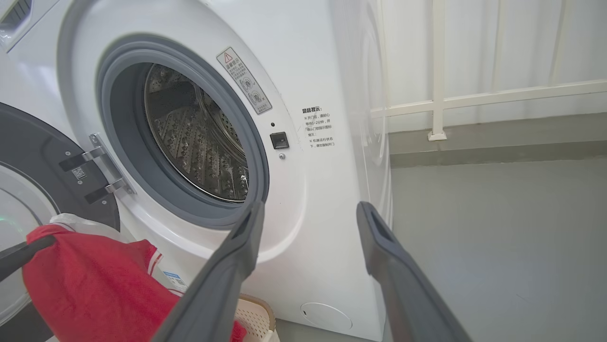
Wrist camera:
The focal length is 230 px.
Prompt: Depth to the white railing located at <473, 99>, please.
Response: 87.0 cm.

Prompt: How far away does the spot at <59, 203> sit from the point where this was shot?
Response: 40.3 cm.

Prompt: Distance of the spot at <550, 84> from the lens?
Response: 77.9 cm.

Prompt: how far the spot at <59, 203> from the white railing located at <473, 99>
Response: 123.8 cm.

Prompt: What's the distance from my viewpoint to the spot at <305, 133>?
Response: 26.6 cm.

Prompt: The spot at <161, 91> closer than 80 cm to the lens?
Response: Yes.

